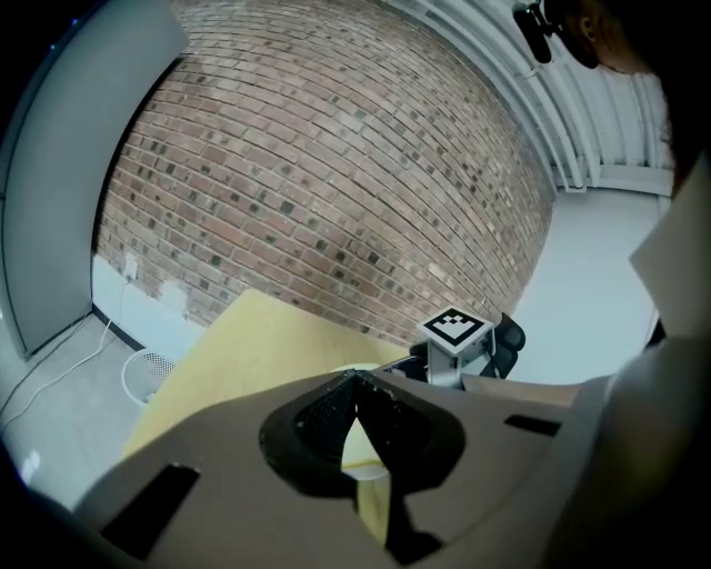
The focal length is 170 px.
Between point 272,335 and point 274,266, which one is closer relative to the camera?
point 272,335

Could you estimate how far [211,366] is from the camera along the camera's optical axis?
0.170 meters

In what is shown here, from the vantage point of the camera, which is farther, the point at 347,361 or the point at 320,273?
the point at 320,273

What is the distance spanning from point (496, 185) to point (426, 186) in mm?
539

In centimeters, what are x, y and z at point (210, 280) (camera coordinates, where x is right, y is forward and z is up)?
(-58.9, 55.7, 2.0)

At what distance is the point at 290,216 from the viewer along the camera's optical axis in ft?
1.862

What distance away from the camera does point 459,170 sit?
65.5cm

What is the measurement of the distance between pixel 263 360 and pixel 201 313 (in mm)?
632

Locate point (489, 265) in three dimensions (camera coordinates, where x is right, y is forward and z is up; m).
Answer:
(0.818, 0.865, 0.125)

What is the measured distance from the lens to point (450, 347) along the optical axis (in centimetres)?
15.0

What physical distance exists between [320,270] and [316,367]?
1.390 ft

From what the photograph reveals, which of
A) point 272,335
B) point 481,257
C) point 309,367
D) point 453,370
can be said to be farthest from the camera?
point 481,257

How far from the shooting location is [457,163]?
0.643 metres

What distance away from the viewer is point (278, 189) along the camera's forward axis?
529 millimetres

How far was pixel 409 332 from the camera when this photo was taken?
0.857 meters

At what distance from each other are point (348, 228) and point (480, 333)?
1.885ft

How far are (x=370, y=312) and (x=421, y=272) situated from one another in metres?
0.308

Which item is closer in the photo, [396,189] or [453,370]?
[453,370]

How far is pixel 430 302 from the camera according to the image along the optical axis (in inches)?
32.66

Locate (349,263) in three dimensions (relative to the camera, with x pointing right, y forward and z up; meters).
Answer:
(-0.026, 0.673, 0.087)

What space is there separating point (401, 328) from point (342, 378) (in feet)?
2.618

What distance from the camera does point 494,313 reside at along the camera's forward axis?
1020 mm

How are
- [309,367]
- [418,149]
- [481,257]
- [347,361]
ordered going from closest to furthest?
1. [309,367]
2. [347,361]
3. [418,149]
4. [481,257]
